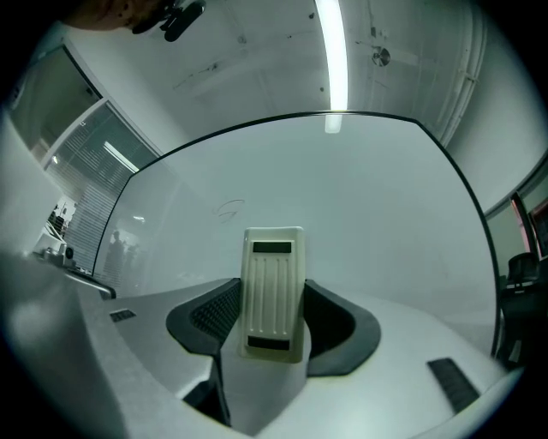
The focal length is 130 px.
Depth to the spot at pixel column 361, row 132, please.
19.7 centimetres
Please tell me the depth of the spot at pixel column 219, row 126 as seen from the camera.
200.7 centimetres
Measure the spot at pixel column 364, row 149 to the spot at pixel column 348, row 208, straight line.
12.6 centimetres
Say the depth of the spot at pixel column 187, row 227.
18.4 centimetres
